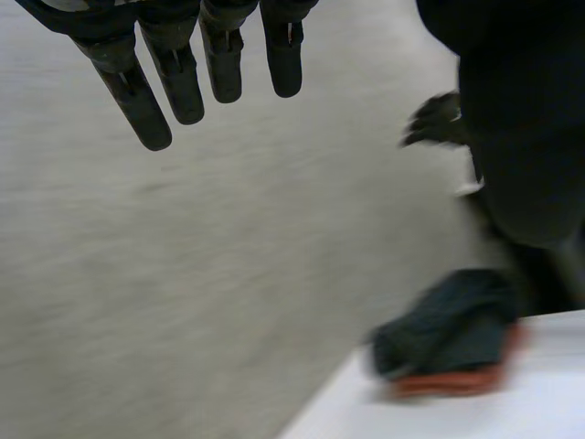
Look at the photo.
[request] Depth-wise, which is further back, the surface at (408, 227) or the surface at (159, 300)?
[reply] surface at (408, 227)
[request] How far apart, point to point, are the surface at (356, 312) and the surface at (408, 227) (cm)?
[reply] 40.4
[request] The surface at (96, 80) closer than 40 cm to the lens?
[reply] No.
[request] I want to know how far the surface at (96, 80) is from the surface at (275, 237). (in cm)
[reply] 49.1
